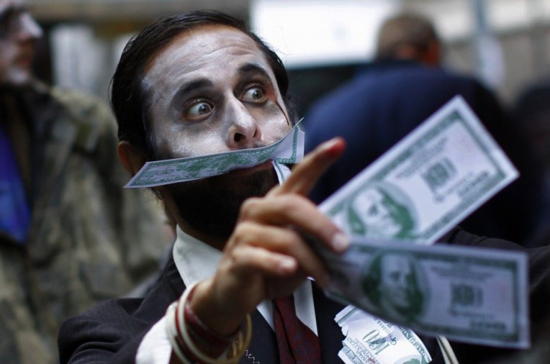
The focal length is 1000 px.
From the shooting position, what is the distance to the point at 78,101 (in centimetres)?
450

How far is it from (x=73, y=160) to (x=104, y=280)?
54 centimetres

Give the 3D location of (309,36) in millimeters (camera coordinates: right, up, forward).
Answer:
(306, 1306, 8984)

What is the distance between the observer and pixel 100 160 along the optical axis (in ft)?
14.4

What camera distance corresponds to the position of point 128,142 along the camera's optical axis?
9.05 ft

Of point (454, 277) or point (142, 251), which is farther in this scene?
point (142, 251)

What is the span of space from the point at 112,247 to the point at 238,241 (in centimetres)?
267

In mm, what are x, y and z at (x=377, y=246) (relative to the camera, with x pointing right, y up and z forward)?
(163, -103, 1593)

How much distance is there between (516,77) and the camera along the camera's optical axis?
10672 millimetres

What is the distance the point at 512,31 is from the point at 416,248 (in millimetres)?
9472

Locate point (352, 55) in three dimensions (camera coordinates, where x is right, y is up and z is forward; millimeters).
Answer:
(702, 1149, 9070)

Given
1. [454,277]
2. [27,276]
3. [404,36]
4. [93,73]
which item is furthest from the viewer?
[93,73]

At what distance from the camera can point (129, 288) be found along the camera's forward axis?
4.28m

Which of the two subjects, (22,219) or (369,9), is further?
(369,9)

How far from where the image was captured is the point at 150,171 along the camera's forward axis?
2191 mm

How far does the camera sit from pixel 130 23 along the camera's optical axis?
7332mm

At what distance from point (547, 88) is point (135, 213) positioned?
11.4 feet

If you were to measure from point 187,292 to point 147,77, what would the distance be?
2.95 ft

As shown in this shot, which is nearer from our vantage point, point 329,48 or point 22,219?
point 22,219

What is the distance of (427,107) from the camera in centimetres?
454

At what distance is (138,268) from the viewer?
14.1 ft

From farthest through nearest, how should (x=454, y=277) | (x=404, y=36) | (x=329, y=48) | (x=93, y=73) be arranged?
(x=329, y=48)
(x=93, y=73)
(x=404, y=36)
(x=454, y=277)

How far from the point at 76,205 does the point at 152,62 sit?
178 centimetres
